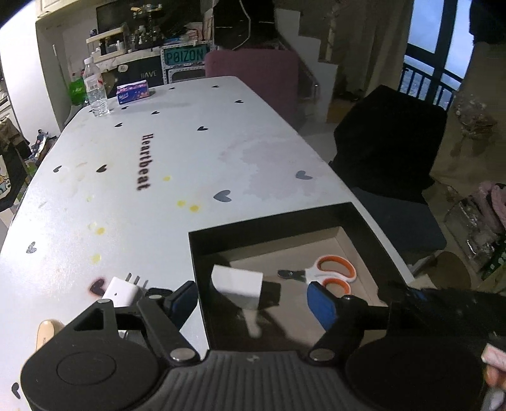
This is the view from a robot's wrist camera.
<question>Sliding the white block at pixel 241,286 away from the white charger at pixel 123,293? Push it left or right, as the camera sees it?</question>
<answer>right</answer>
<question>After rotating the picture half a turn, is the white charger on the left or right of the orange-handled scissors?</question>
<answer>right</answer>
